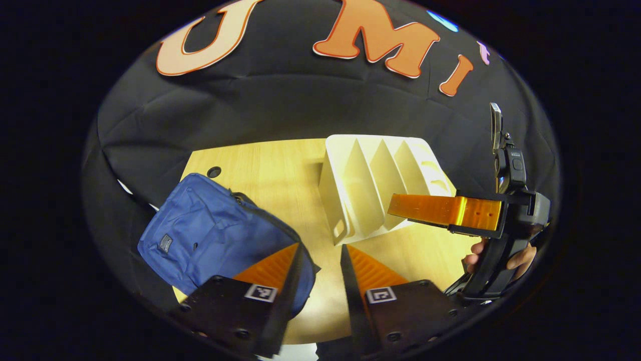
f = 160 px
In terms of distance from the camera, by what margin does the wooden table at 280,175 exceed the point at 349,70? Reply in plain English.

18.0cm.

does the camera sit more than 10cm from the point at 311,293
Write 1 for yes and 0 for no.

1

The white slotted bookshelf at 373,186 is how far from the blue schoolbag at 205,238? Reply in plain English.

About 38.0cm.

